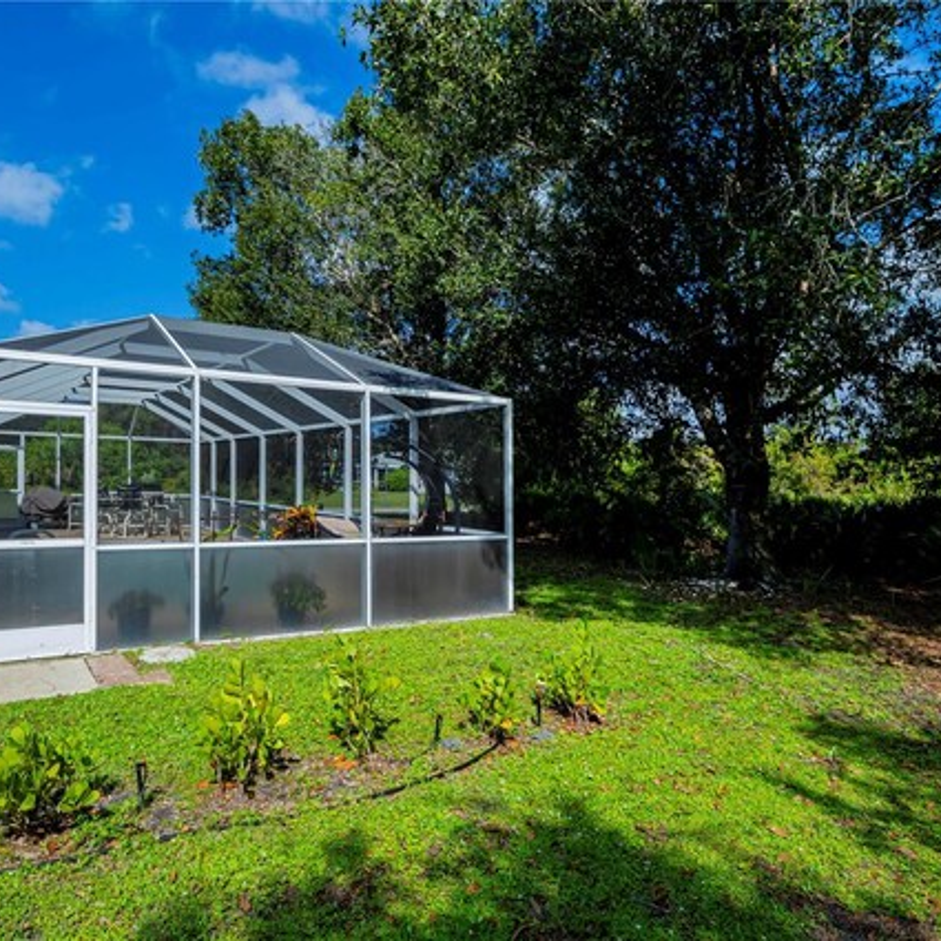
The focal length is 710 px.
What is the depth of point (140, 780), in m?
3.367
